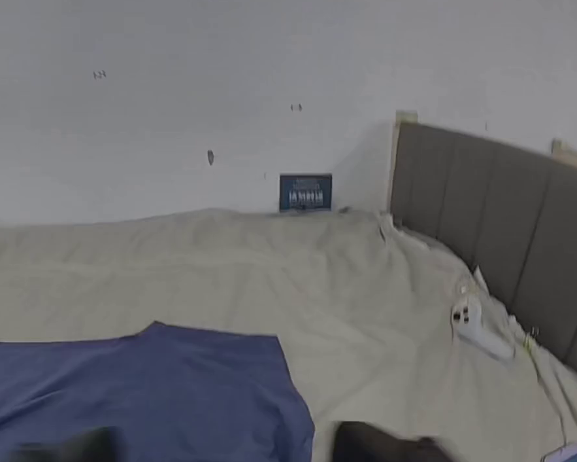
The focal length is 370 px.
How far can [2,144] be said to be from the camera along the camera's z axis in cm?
96.9

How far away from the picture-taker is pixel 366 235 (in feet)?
3.140

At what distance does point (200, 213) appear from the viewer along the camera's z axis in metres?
1.148

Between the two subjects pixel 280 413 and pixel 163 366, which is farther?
pixel 163 366

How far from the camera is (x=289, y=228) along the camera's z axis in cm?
101.5

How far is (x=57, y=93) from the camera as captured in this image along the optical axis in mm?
965

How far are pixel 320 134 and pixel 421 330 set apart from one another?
78.0 cm

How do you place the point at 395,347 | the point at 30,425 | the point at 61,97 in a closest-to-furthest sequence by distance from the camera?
the point at 30,425 < the point at 395,347 < the point at 61,97

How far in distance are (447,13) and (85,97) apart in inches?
48.94

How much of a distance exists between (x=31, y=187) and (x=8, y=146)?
166 mm

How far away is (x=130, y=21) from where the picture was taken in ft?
3.105

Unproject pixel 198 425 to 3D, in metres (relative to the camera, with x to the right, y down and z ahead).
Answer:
(-0.098, 0.222, 0.378)

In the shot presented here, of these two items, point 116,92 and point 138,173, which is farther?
point 138,173

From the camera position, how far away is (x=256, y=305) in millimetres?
633

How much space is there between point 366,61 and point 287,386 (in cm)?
104.6

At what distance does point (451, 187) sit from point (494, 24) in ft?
2.791

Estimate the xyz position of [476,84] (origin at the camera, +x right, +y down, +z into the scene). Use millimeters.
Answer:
(704, -540, 1215)

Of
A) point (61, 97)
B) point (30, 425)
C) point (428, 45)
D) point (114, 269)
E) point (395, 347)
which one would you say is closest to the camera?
point (30, 425)

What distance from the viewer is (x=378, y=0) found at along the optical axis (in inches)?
41.89

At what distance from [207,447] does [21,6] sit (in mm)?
1312

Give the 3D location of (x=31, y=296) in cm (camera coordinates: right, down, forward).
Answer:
(-50.2, 12.3, 60.0)

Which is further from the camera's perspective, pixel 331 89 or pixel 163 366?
pixel 331 89

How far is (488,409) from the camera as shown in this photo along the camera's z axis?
1.363 ft
